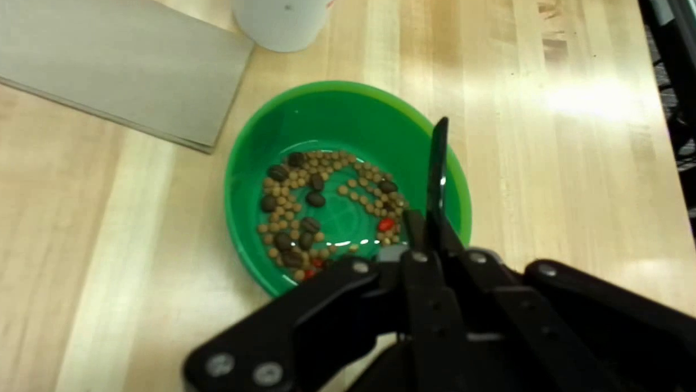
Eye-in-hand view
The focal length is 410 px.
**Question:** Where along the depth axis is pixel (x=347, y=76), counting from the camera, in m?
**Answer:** Close to 0.283 metres.

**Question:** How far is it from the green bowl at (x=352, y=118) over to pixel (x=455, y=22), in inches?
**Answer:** I get 6.2 inches.

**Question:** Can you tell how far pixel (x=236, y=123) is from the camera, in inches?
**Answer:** About 9.9 inches from the camera.

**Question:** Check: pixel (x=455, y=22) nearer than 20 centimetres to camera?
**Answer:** no

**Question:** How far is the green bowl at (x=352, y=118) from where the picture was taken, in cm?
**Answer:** I'd estimate 23.6 centimetres.

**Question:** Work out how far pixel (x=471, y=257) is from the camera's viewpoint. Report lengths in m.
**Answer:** Maybe 0.127 metres.

